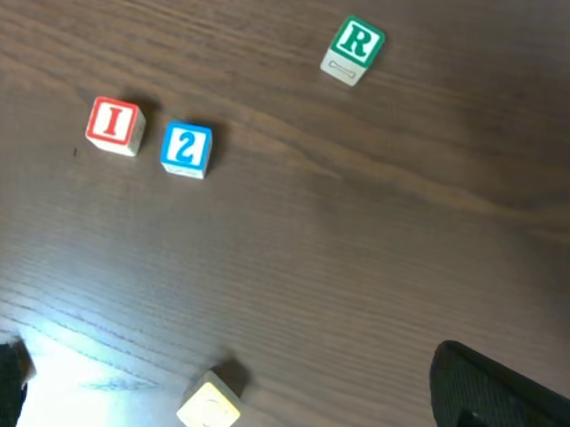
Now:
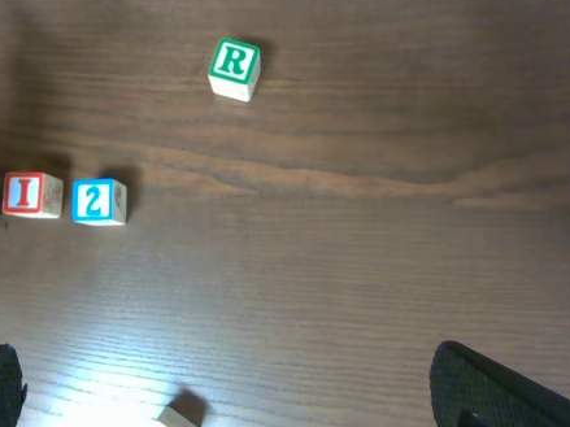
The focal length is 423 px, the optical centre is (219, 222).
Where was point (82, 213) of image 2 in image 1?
[172, 156]
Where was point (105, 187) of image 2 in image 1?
[201, 135]
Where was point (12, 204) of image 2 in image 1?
[97, 130]
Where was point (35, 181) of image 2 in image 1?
[128, 112]
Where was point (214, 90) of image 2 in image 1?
[322, 66]
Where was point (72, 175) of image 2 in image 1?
[158, 117]
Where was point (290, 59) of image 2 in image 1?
[401, 54]
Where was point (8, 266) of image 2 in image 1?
[69, 195]
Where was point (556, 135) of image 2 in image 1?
out of view
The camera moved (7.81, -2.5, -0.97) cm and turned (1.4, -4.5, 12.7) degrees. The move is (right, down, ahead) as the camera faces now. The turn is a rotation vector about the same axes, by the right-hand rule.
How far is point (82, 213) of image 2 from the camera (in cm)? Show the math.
In image 1: (172, 156)
Lens distortion: small
With the camera's turn undone = (172, 156) rotated by (-1.4, 4.5, -12.7) degrees = (193, 175)
Disparity in x = 193 - 82 = 111 px
Pixels from centre = 193 - 219 = -26 px
Depth = (focal length · move right - pixels from centre · move ahead) / disparity = (423 · 7.81 - (-26) · (-0.97)) / 111 = (3303.63 - 25.22) / 111 = 3278.41 / 111 = 29.5 cm
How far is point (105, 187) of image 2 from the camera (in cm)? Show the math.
In image 1: (201, 135)
Lens distortion: small
With the camera's turn undone = (201, 135) rotated by (-1.4, 4.5, -12.7) degrees = (217, 148)
Disparity in x = 217 - 105 = 112 px
Pixels from centre = 217 - 219 = -2 px
Depth = (focal length · move right - pixels from centre · move ahead) / disparity = (423 · 7.81 - (-2) · (-0.97)) / 112 = (3303.63 - 1.94) / 112 = 3301.69 / 112 = 29.5 cm
